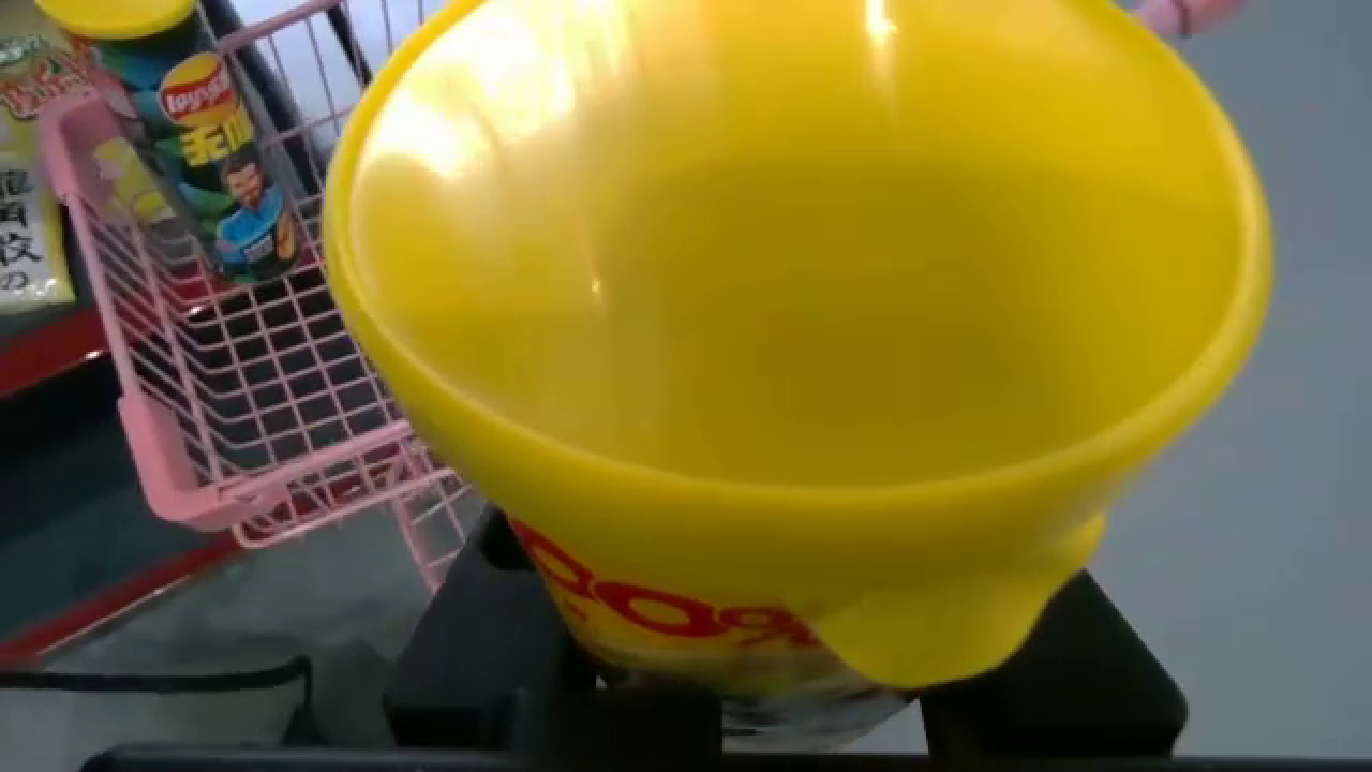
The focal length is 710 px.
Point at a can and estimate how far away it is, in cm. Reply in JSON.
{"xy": [163, 82], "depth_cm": 36.8}
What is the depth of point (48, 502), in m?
0.914
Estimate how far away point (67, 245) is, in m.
0.630
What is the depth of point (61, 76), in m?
0.539
